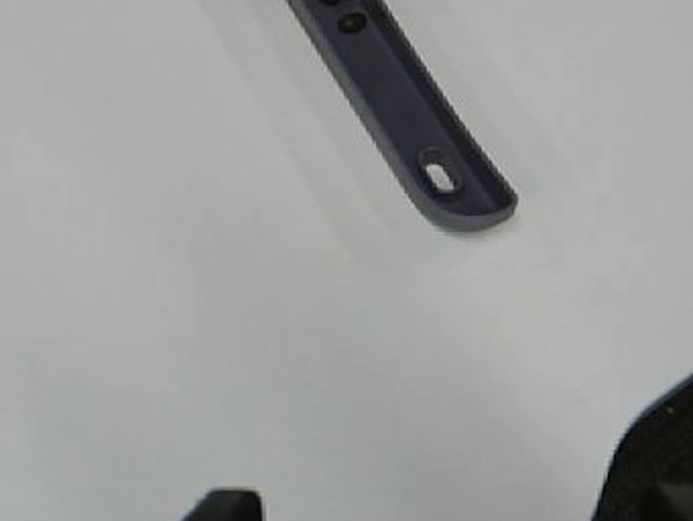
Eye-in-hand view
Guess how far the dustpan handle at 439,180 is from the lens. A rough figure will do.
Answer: 38 centimeters.
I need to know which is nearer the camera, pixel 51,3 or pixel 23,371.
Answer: Pixel 23,371.
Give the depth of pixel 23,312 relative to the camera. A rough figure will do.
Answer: 38 centimeters.
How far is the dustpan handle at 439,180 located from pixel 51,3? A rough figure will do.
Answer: 18 centimeters.
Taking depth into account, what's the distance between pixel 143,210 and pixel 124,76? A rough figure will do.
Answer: 6 centimeters.
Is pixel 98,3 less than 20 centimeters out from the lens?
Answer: No.
